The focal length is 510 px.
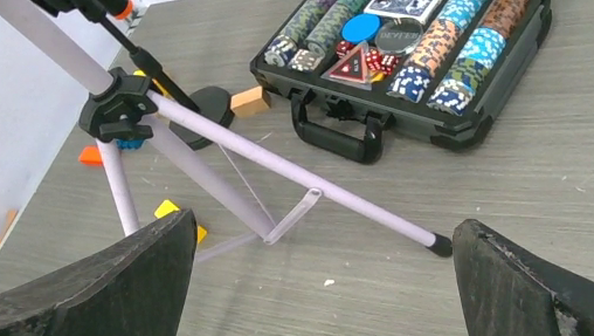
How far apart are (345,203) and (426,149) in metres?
0.172

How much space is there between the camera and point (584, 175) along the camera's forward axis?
0.466 metres

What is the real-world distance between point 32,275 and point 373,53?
583 millimetres

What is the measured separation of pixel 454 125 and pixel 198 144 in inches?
15.10

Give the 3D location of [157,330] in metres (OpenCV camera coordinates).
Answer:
(-0.033, 0.039, 0.122)

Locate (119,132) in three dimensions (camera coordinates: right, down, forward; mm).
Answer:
(-123, -25, 363)

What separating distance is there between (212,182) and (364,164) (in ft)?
0.658

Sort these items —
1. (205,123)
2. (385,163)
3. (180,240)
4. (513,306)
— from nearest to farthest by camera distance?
(513,306), (180,240), (205,123), (385,163)

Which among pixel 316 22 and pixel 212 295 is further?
pixel 316 22

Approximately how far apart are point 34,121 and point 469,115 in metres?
0.802

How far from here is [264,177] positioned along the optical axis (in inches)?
25.77

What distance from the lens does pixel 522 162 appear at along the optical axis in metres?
0.503

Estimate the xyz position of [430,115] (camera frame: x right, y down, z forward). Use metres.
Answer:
(0.138, -0.054, 0.513)

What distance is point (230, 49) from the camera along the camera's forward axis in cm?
84.6

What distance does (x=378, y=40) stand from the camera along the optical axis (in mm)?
604

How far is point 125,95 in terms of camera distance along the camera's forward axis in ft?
1.212

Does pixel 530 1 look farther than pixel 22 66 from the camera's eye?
No

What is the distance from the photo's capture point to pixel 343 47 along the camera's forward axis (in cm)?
63.0

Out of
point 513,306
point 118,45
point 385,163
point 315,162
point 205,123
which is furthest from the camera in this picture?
point 118,45

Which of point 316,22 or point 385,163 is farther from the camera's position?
point 316,22

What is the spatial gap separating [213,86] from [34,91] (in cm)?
39.4

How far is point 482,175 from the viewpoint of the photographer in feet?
1.692

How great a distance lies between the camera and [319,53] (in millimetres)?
646
